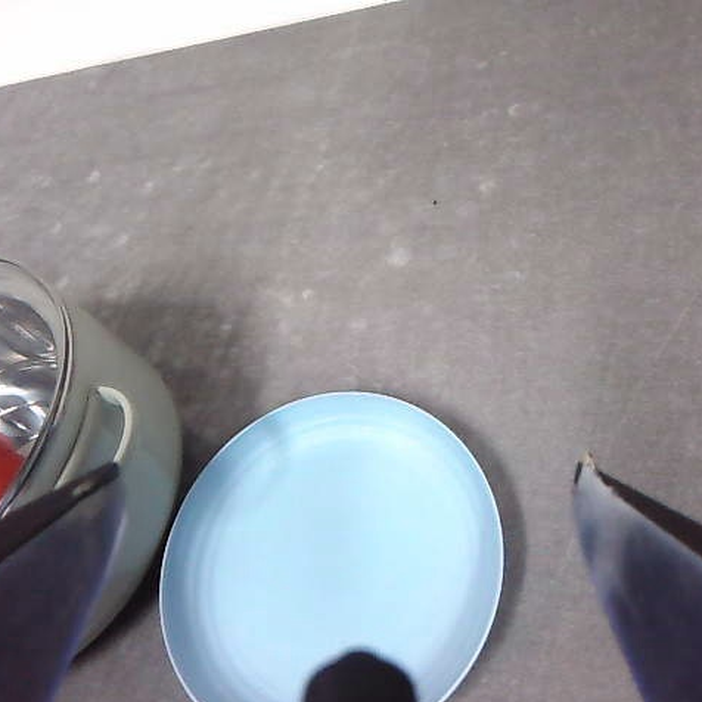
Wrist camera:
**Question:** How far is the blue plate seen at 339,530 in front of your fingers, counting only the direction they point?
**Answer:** roughly 8.6in

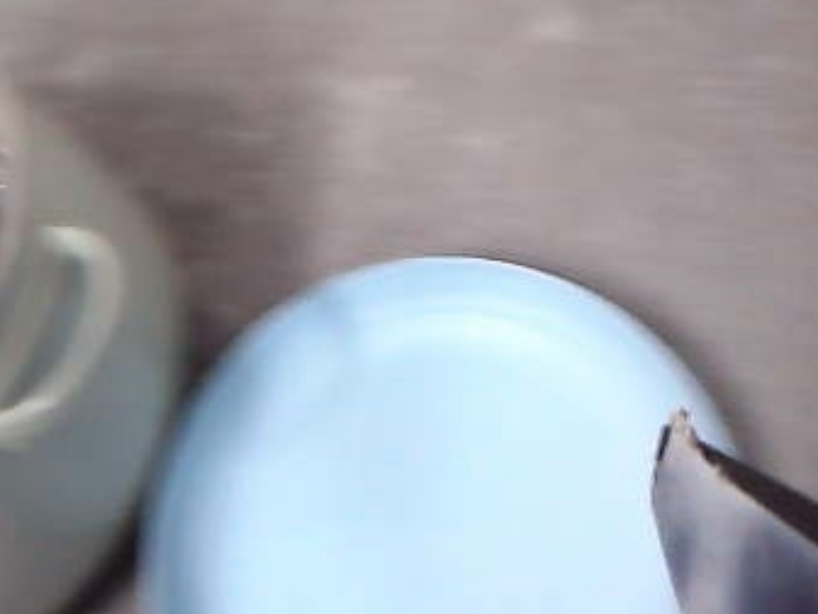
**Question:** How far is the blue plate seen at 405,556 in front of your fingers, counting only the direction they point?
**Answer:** roughly 7.9in

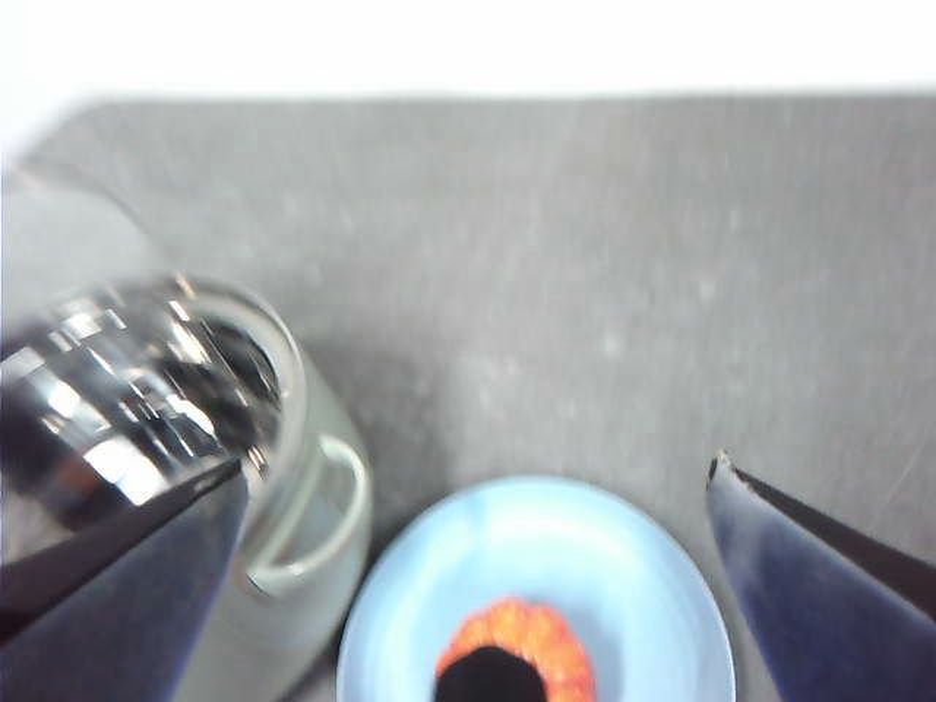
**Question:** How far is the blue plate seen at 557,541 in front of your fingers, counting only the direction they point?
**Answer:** roughly 8.3in

